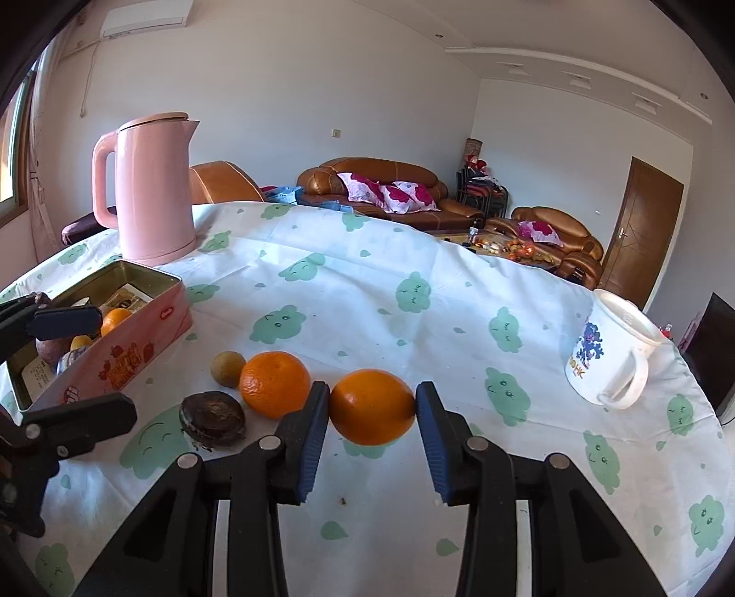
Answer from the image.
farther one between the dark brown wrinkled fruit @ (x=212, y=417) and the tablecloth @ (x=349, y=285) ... the tablecloth
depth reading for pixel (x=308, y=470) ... 76 mm
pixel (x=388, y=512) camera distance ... 129 mm
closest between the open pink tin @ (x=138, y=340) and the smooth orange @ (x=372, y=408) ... the smooth orange
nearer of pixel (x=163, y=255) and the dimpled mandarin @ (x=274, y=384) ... the dimpled mandarin @ (x=274, y=384)
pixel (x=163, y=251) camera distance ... 329 mm
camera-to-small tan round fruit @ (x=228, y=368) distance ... 180 mm
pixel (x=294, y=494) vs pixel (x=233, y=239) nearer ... pixel (x=294, y=494)
